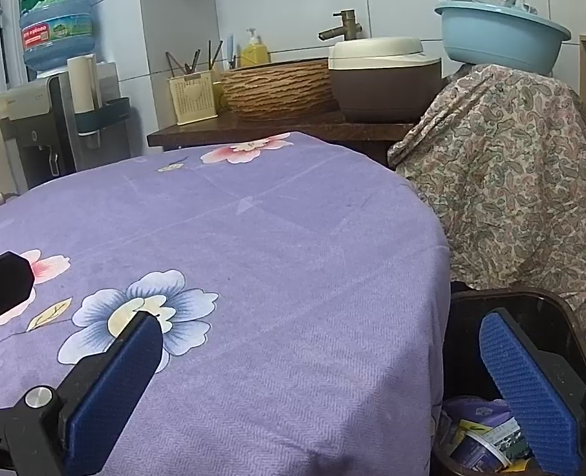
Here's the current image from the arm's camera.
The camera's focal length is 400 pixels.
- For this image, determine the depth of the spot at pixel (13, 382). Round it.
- 24 cm
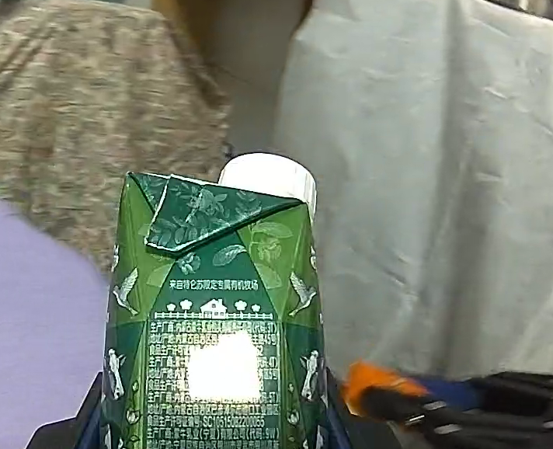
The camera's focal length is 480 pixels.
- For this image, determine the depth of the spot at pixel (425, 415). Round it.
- 20 cm
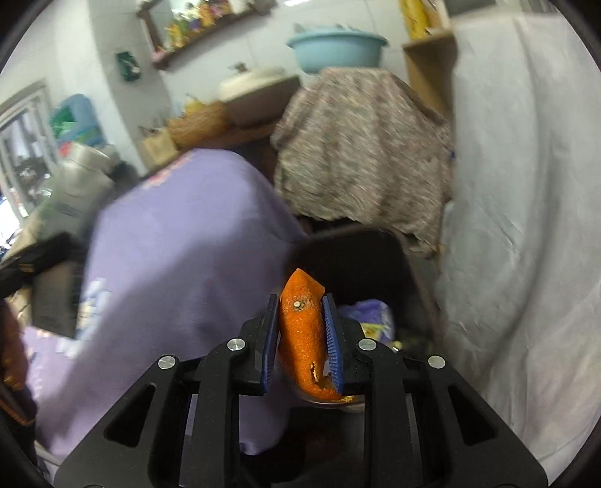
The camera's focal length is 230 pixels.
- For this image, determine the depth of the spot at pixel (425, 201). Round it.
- 69 cm
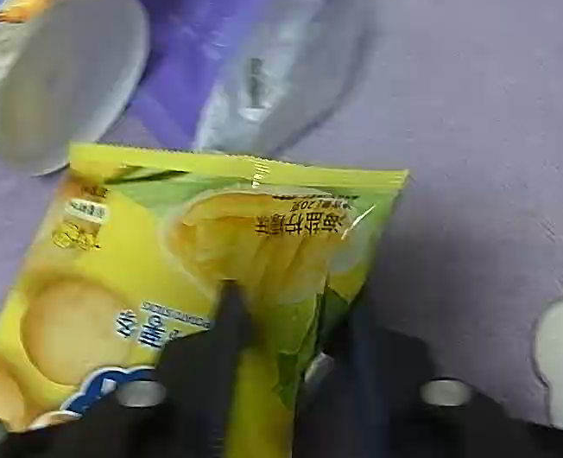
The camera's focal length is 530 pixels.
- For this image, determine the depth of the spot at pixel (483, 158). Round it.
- 15 cm
